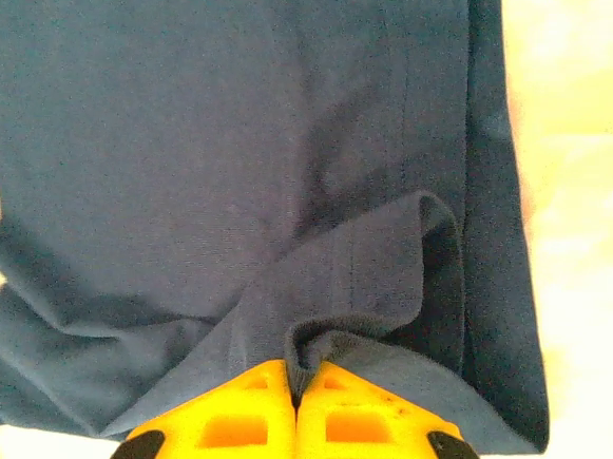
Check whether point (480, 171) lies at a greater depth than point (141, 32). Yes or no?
no
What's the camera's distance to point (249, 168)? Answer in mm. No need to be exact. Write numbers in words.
one hundred sixty-six millimetres
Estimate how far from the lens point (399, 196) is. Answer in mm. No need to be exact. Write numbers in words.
one hundred forty-one millimetres
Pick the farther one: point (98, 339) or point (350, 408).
point (98, 339)
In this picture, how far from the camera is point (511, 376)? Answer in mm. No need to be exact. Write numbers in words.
one hundred thirty millimetres
